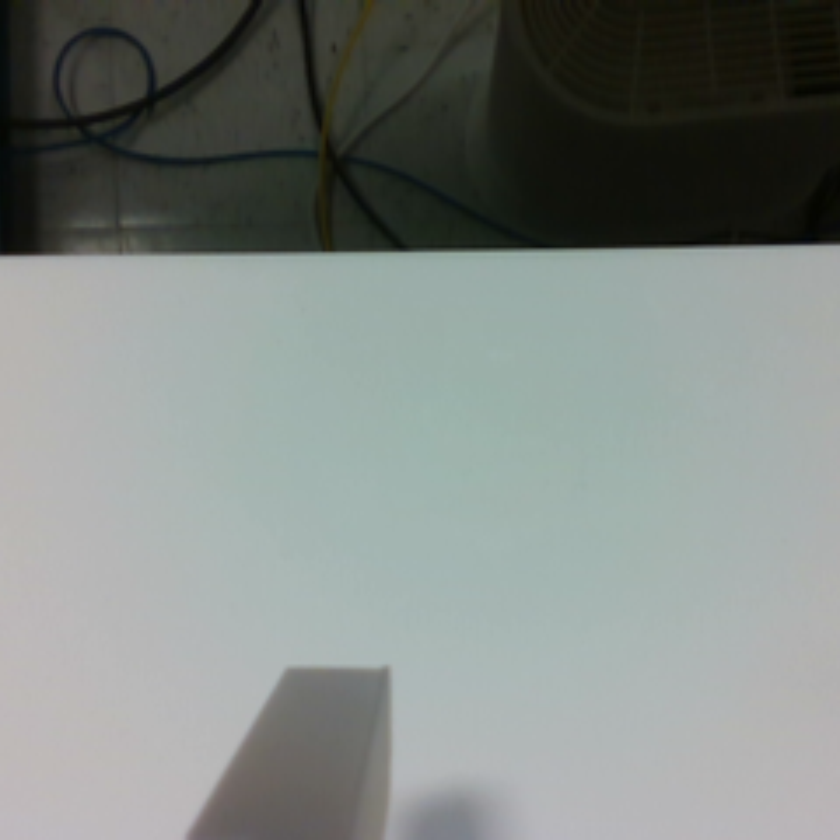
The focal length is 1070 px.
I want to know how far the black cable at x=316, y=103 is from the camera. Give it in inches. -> roughly 50 inches
